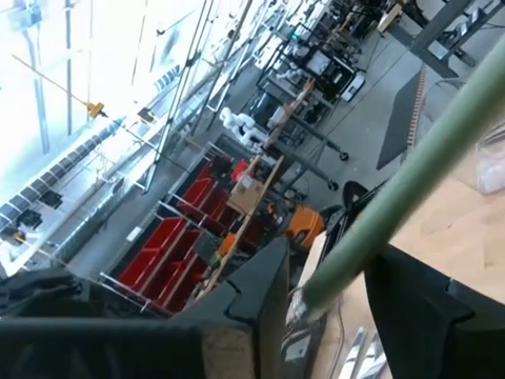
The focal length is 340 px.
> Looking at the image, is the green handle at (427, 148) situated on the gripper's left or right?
right
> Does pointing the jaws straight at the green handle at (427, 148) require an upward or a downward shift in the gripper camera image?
up
